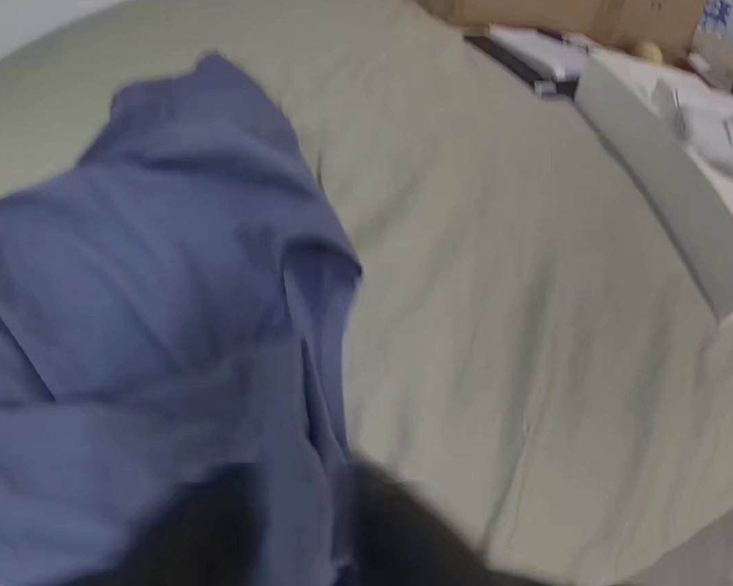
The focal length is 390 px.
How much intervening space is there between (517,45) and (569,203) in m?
0.269

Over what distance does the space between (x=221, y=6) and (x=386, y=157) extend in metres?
0.526

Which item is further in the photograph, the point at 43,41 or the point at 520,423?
the point at 43,41

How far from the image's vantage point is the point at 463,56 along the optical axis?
0.404 metres

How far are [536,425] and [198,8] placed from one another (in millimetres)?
778

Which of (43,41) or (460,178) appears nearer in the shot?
(460,178)

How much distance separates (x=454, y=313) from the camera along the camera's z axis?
228 millimetres

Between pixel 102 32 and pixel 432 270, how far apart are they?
2.641ft

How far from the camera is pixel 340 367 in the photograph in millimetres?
208

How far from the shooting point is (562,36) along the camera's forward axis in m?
0.460

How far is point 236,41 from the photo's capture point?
428mm

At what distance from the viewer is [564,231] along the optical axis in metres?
0.266

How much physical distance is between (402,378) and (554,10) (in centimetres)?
59.1

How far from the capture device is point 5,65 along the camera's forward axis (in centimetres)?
57.0

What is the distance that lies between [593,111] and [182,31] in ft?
1.897

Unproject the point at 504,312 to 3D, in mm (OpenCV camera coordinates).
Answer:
(84, 11, 229)

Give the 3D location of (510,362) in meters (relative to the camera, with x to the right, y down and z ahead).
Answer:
(0.083, 0.038, 0.213)

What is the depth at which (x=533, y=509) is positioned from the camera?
0.170 metres

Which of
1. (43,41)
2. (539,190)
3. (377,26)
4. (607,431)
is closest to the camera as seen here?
(607,431)

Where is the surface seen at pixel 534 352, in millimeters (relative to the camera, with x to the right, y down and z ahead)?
(100, 33, 216)

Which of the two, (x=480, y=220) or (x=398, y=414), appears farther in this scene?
(x=480, y=220)

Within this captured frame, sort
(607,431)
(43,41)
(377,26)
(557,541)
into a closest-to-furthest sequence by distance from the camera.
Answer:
(557,541) → (607,431) → (377,26) → (43,41)

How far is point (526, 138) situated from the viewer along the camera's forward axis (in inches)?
12.62
